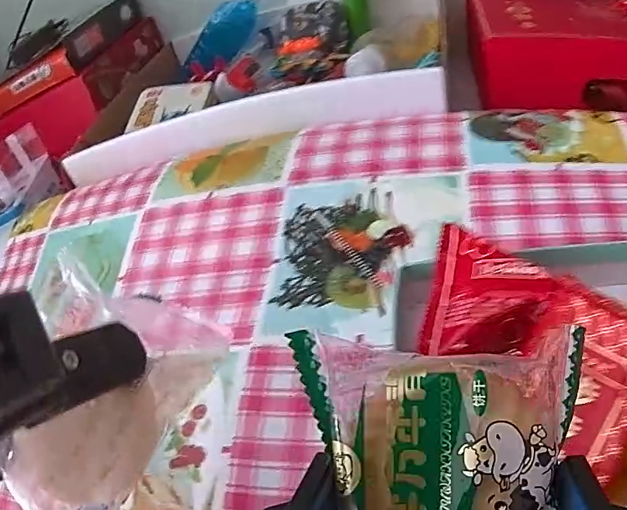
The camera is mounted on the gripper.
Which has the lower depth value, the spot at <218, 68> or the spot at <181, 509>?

The spot at <181, 509>.

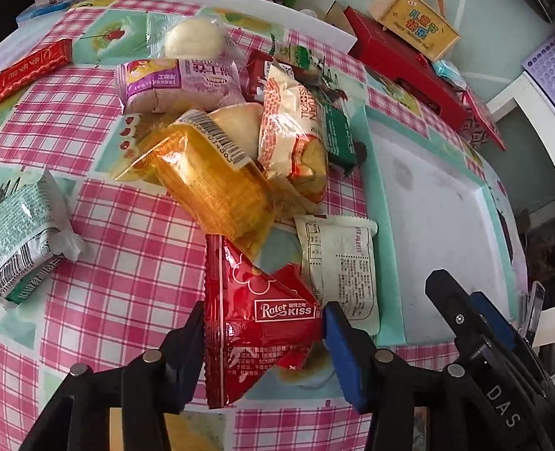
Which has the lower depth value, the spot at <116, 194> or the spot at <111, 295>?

The spot at <111, 295>.

